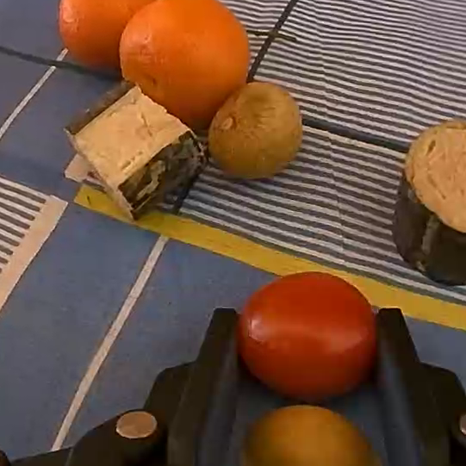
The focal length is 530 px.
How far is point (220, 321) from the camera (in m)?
0.112
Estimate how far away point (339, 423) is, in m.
0.098
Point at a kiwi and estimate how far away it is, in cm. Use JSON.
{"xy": [257, 128], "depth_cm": 13.9}
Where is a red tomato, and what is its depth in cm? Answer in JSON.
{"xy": [305, 326], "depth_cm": 10.7}
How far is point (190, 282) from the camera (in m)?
0.135
